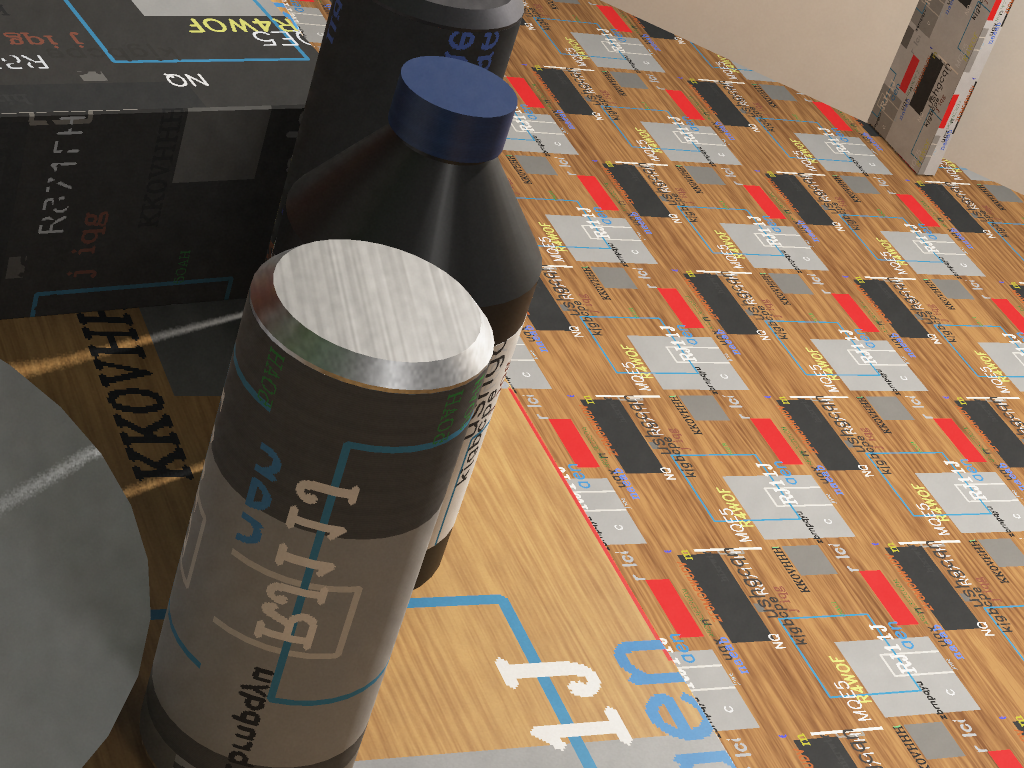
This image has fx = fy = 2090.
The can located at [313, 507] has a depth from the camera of 44 centimetres.
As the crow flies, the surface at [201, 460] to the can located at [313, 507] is 17 centimetres.
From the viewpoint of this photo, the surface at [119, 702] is 48 centimetres away.
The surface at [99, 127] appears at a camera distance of 60 centimetres.
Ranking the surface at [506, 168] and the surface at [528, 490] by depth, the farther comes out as the surface at [506, 168].
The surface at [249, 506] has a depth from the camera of 44 centimetres.
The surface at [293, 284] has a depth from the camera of 43 centimetres.
